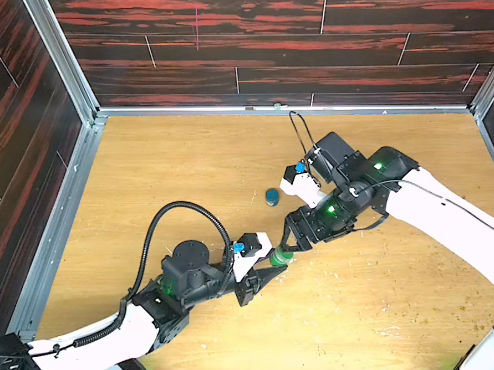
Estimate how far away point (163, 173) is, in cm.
109.7
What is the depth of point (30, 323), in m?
0.87
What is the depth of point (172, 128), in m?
1.20
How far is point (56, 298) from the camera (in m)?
0.89
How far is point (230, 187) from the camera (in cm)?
106.0
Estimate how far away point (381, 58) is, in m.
1.11
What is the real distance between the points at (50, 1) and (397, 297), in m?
1.05
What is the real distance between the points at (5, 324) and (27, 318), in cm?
4.9
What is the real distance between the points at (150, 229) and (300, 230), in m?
0.26
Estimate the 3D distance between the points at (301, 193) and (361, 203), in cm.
17.0
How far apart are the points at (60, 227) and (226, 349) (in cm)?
52.0
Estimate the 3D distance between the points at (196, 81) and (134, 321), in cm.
74.3
